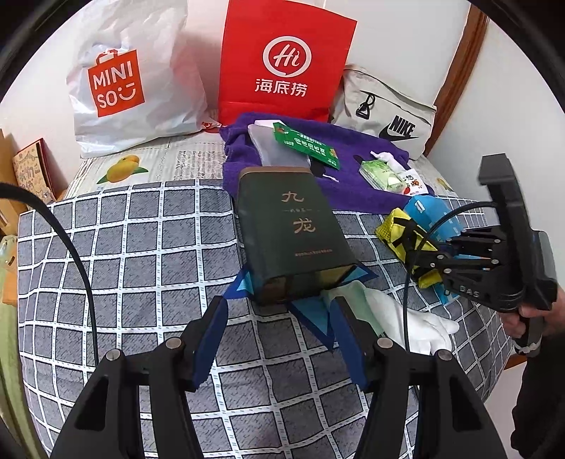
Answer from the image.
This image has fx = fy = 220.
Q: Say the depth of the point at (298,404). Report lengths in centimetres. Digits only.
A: 14.3
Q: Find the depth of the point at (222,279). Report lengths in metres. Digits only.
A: 0.195
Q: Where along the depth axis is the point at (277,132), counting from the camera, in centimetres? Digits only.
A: 28.9
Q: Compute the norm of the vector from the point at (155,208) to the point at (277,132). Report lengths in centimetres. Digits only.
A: 20.0
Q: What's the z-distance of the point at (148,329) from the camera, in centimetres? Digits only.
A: 15.4
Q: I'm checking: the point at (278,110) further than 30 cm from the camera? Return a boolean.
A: true
